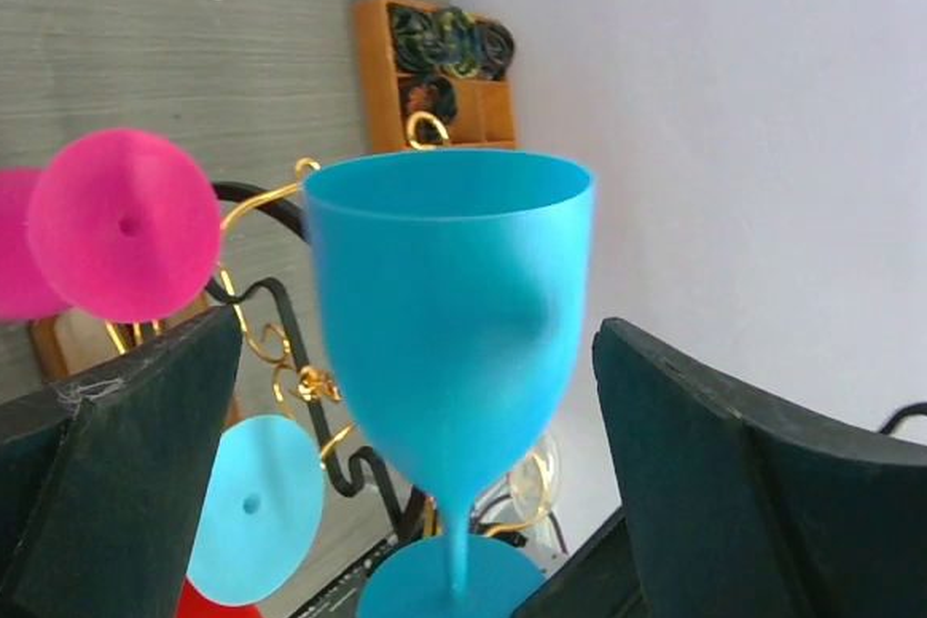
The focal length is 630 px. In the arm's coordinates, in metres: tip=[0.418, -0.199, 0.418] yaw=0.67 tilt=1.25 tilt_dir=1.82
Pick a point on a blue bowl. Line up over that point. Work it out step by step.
Blue bowl: at (448, 308)
Where the gripper would land: (133, 323)
Error right in the image ≈ 0.010 m
Error up in the image ≈ 0.002 m
Image right, in the arm's axes = (cos(yaw), sin(yaw)) = (cos(0.67), sin(0.67)) = (0.784, 0.621)
Image up, in the arm's axes = (-sin(yaw), cos(yaw)) = (-0.621, 0.784)
Move = error right × image right + error up × image up = 0.010 × (0.784, 0.621) + 0.002 × (-0.621, 0.784) = (0.007, 0.008) m
Target = tip + move = (0.418, -0.199) + (0.007, 0.008) = (0.425, -0.191) m
Distance to move = √(0.007² + 0.008²) = 0.011 m
Lined up already (within 0.02 m)? 0.011 < 0.02, so yes
